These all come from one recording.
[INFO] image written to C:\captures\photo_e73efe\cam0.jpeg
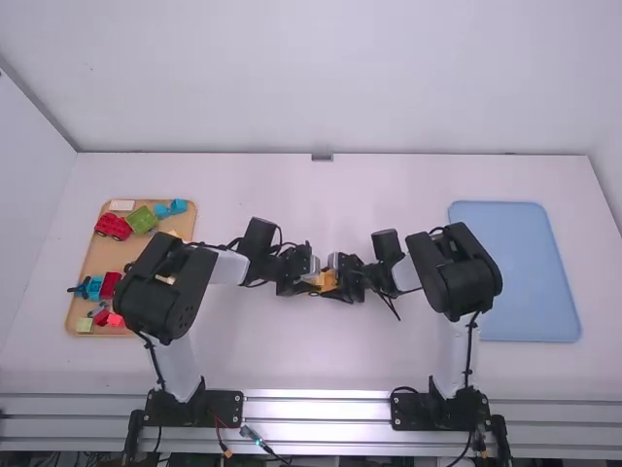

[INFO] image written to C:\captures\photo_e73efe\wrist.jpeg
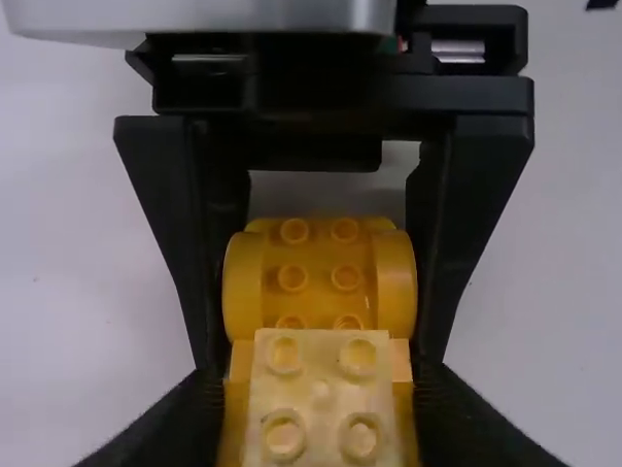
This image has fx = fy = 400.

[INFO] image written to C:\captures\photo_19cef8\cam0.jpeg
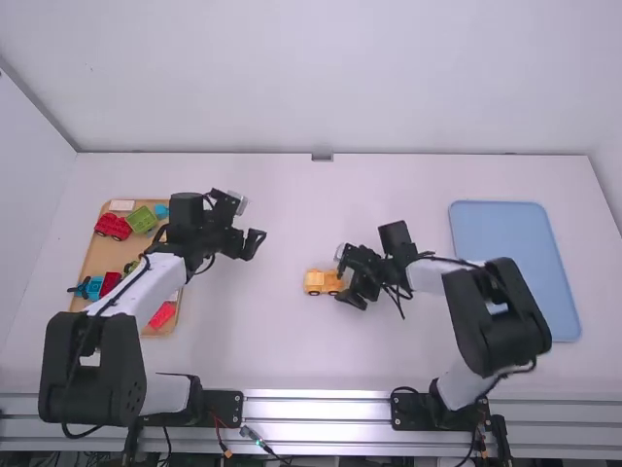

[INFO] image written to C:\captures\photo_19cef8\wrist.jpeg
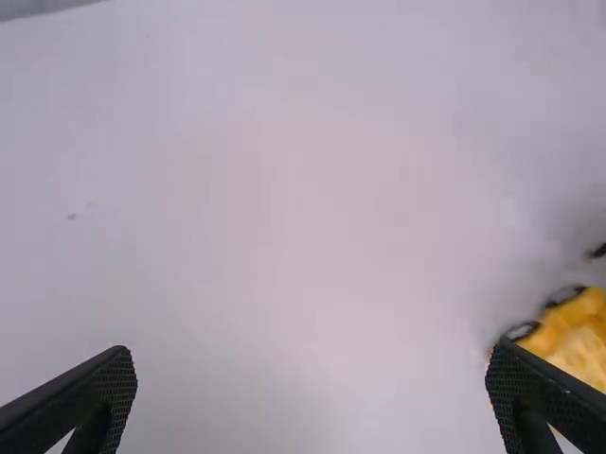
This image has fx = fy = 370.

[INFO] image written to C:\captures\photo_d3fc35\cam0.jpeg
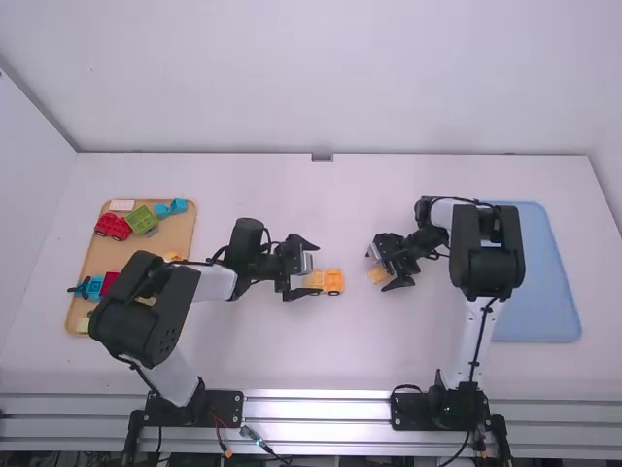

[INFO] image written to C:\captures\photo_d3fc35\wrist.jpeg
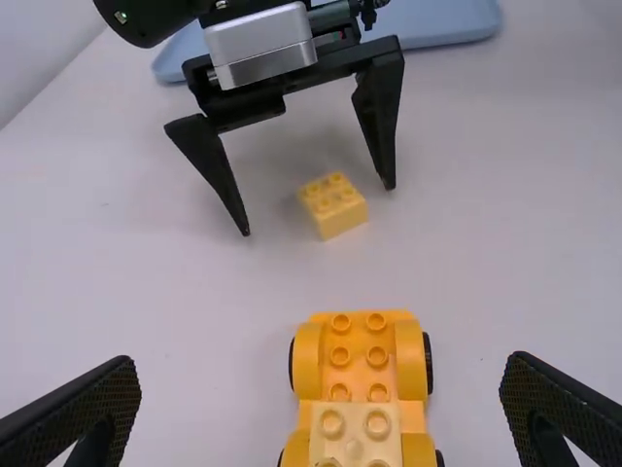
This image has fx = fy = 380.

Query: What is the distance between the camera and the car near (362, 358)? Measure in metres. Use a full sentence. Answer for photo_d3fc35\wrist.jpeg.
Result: The car near (362, 358) is at a depth of 0.167 m.
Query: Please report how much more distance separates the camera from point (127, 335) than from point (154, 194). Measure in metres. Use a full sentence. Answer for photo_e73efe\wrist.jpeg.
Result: The offset in depth of point (127, 335) relative to point (154, 194) is 0.038 m.
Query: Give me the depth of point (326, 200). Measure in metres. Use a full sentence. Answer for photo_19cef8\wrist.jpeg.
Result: The distance from the camera to point (326, 200) is 0.266 m.
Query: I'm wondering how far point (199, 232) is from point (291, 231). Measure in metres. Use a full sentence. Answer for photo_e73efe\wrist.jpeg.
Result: In the real scene, point (291, 231) and point (199, 232) are separated by 0.032 m, point to point.
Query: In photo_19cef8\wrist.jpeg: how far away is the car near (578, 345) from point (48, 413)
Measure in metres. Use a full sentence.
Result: A string stretched from point (48, 413) to the car near (578, 345) would measure 0.250 m.
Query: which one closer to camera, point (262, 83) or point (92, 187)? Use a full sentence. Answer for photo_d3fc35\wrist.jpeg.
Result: Between point (262, 83) and point (92, 187), the lens is nearest to point (262, 83).
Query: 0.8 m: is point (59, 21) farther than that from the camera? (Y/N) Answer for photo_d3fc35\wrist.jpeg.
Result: N
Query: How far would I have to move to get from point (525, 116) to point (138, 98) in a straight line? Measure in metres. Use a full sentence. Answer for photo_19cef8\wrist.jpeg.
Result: In the real scene, point (525, 116) and point (138, 98) are separated by 0.330 m, point to point.
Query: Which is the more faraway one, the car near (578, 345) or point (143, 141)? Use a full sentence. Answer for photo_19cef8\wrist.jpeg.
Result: Of the car near (578, 345) and point (143, 141), the one farther from the camera is point (143, 141).
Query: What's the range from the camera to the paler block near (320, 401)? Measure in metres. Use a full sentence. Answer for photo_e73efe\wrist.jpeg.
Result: The z-distance from the camera to the paler block near (320, 401) is 0.089 m.
